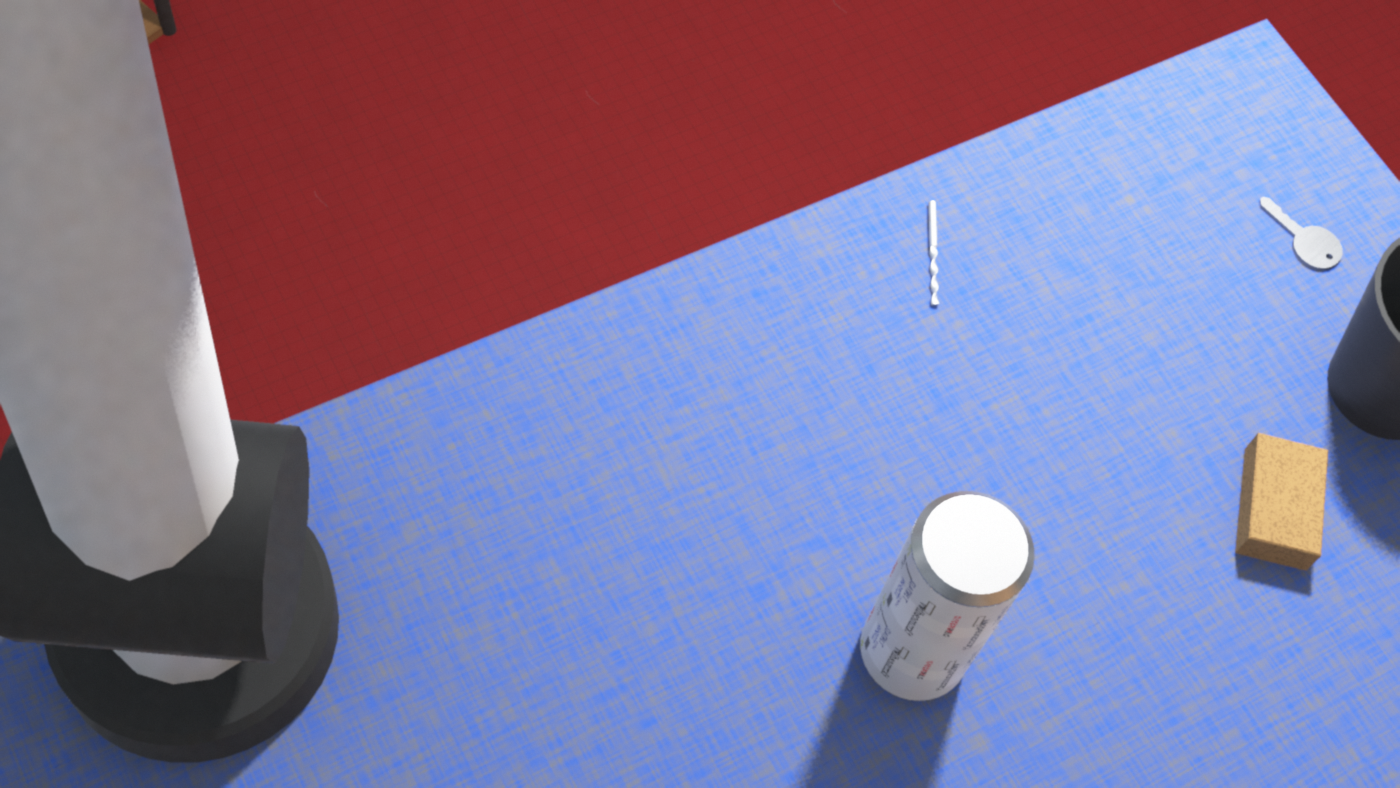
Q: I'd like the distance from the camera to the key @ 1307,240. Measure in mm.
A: 1008 mm
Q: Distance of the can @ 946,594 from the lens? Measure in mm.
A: 748 mm
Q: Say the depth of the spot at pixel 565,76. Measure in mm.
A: 1914 mm
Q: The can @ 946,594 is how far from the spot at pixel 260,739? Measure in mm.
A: 319 mm
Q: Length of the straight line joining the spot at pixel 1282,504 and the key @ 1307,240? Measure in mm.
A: 180 mm
